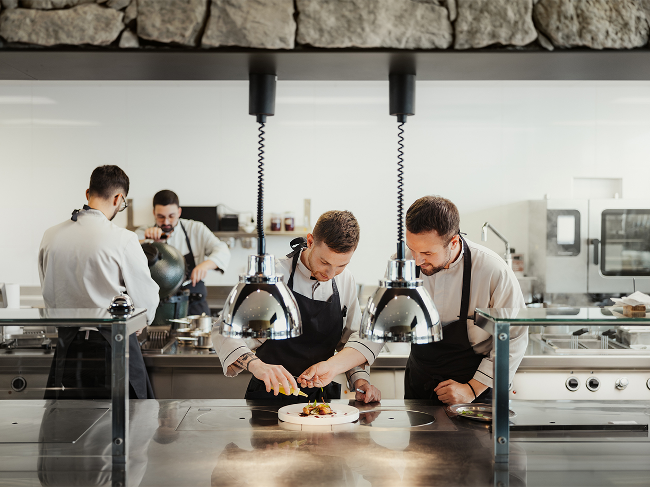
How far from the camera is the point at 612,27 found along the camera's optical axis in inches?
57.8

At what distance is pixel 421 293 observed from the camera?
4.78 ft

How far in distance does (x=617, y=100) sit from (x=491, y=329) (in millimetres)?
4321

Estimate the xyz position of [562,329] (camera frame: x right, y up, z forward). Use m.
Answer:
(1.48, -0.54, 3.72)

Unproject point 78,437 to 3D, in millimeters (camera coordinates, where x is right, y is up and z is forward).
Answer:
(-701, -552, 1670)

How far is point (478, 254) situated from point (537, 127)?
3166 millimetres

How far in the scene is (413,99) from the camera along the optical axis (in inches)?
64.4

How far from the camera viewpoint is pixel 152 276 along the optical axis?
128 inches

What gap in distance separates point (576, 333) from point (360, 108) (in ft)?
8.46

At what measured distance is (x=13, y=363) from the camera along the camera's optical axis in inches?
120

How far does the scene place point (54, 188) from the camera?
16.4ft

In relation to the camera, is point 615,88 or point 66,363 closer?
point 66,363

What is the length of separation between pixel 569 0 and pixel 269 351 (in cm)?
163

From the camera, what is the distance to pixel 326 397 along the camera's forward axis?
248cm

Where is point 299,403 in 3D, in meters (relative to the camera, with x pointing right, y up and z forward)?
(-0.09, -0.55, 2.03)

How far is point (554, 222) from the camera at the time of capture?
4.82 m

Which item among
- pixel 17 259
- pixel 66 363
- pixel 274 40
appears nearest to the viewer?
pixel 274 40

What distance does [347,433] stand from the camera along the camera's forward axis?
173cm

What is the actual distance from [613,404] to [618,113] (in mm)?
3804

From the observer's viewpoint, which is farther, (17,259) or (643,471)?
(17,259)

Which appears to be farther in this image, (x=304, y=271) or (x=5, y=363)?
(x=5, y=363)

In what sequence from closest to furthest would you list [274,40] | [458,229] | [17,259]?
[274,40] → [458,229] → [17,259]

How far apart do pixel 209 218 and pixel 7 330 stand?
6.57ft
